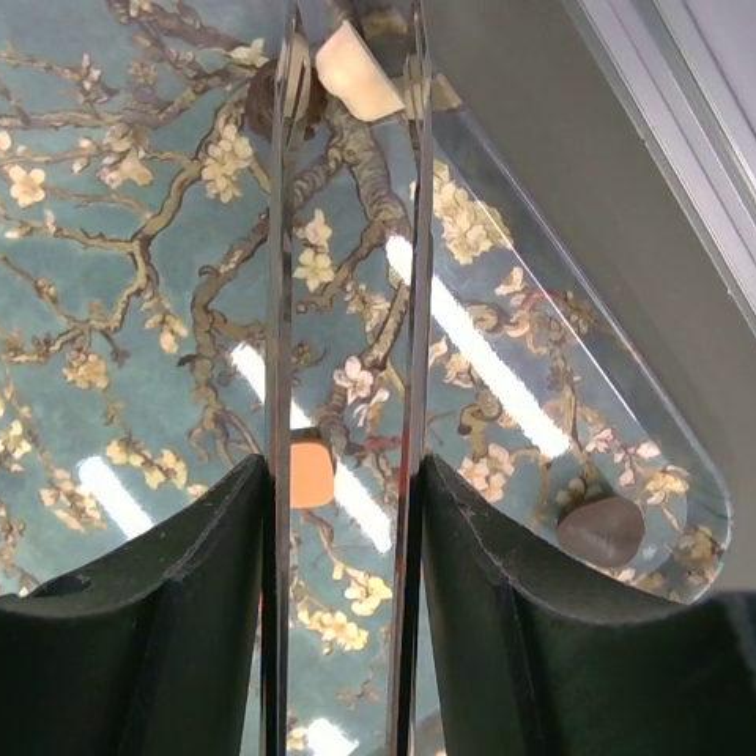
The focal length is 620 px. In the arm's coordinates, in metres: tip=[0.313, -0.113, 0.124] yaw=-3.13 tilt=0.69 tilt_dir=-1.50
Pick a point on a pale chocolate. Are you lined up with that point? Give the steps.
Pale chocolate: at (359, 79)
Going straight down, the gripper lands at: (359, 388)
Offset right in the picture ~ 0.000 m
Offset up in the picture ~ 0.112 m
Picture right, in the arm's axes = (cos(yaw), sin(yaw)) = (cos(-3.13), sin(-3.13)) = (-1.000, -0.012)
Picture up, in the arm's axes = (-sin(yaw), cos(yaw)) = (0.012, -1.000)
Move = offset right * picture right + offset up * picture up = 0.000 * (-1.000, -0.012) + 0.112 * (0.012, -1.000) = (0.001, -0.112) m
Goal = tip + move = (0.313, -0.113) + (0.001, -0.112) = (0.314, -0.225) m
Distance to move = sqrt(0.001**2 + (-0.112)**2) = 0.112 m
Lined up (within 0.02 m)? 0.112 >= 0.02, so no
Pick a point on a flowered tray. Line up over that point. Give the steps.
Flowered tray: at (44, 317)
Going straight down, the gripper lands at: (359, 388)
Offset right in the picture ~ -0.126 m
Offset up in the picture ~ 0.027 m
Picture right, in the arm's axes = (cos(yaw), sin(yaw)) = (cos(-3.13), sin(-3.13)) = (-1.000, -0.012)
Picture up, in the arm's axes = (-sin(yaw), cos(yaw)) = (0.012, -1.000)
Move = offset right * picture right + offset up * picture up = -0.126 * (-1.000, -0.012) + 0.027 * (0.012, -1.000) = (0.126, -0.025) m
Goal = tip + move = (0.313, -0.113) + (0.126, -0.025) = (0.439, -0.138) m
Distance to move = sqrt(0.126**2 + (-0.025)**2) = 0.128 m
Lined up to begin with (within 0.02 m)? 0.128 >= 0.02, so no
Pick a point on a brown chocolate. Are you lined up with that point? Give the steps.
Brown chocolate: at (599, 531)
Going straight down, the gripper lands at: (359, 388)
Offset right in the picture ~ 0.094 m
Offset up in the picture ~ -0.052 m
Picture right, in the arm's axes = (cos(yaw), sin(yaw)) = (cos(-3.13), sin(-3.13)) = (-1.000, -0.012)
Picture up, in the arm's axes = (-sin(yaw), cos(yaw)) = (0.012, -1.000)
Move = offset right * picture right + offset up * picture up = 0.094 * (-1.000, -0.012) + (-0.052) * (0.012, -1.000) = (-0.095, 0.051) m
Goal = tip + move = (0.313, -0.113) + (-0.095, 0.051) = (0.218, -0.062) m
Distance to move = sqrt((-0.095)**2 + 0.051**2) = 0.108 m
Lined up (within 0.02 m)? 0.108 >= 0.02, so no
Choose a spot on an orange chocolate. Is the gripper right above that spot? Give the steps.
Orange chocolate: at (312, 473)
Going straight down, the gripper lands at: (359, 388)
Offset right in the picture ~ -0.017 m
Offset up in the picture ~ -0.033 m
Picture right, in the arm's axes = (cos(yaw), sin(yaw)) = (cos(-3.13), sin(-3.13)) = (-1.000, -0.012)
Picture up, in the arm's axes = (-sin(yaw), cos(yaw)) = (0.012, -1.000)
Move = offset right * picture right + offset up * picture up = -0.017 * (-1.000, -0.012) + (-0.033) * (0.012, -1.000) = (0.017, 0.033) m
Goal = tip + move = (0.313, -0.113) + (0.017, 0.033) = (0.330, -0.080) m
Distance to move = sqrt(0.017**2 + 0.033**2) = 0.037 m
Lined up (within 0.02 m)? 0.037 >= 0.02, so no
